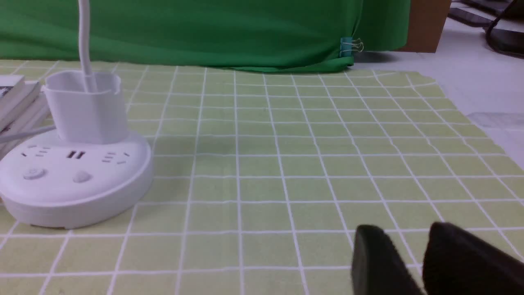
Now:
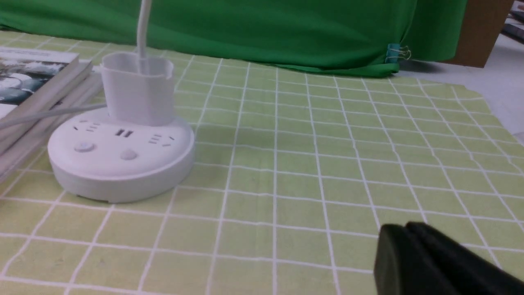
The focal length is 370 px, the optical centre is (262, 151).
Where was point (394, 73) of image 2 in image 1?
[350, 66]
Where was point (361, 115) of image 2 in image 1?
[320, 111]
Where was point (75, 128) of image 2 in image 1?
[23, 154]
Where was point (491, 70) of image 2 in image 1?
[443, 54]
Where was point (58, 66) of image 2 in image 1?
[2, 90]
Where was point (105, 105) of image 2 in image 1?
[54, 127]
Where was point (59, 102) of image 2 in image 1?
[7, 128]
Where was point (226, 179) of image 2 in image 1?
[188, 190]
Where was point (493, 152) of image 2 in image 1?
[449, 135]
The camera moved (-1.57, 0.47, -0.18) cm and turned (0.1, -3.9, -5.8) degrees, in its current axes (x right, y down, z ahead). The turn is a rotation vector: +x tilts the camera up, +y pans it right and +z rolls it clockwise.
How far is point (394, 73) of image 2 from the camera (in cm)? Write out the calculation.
In image 1: (350, 66)
Lens distortion: small
With the camera's turn undone = (350, 66) rotated by (-0.1, 3.9, 5.8) degrees = (385, 76)
Disparity in x = 385 - 394 = -9 px, too small to triangulate
Depth by eye ≈ 67.4 cm
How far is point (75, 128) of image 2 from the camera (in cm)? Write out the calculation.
In image 1: (23, 154)
Lens distortion: small
With the camera's turn undone = (23, 154) rotated by (-0.1, 3.9, 5.8) degrees = (58, 133)
Disparity in x = 58 - 75 = -17 px
Pixels from centre = 58 - 262 = -204 px
Depth = (focal length × move right - pixels from centre × move ahead) / disparity = (370 × (-1.57) - (-204) × (-0.18)) / (-17) = (-580.9 - 36.72) / (-17) = -617.62 / (-17) = 36.3 cm
